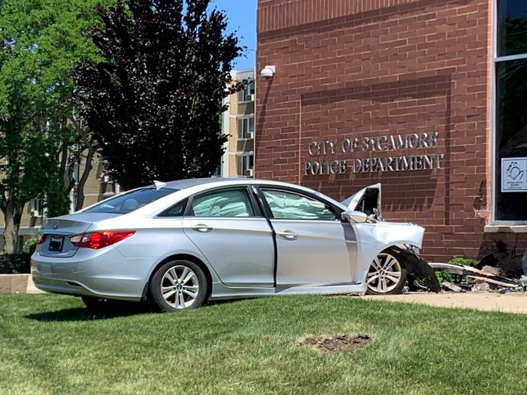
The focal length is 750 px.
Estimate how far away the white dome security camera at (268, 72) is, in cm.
1444.5
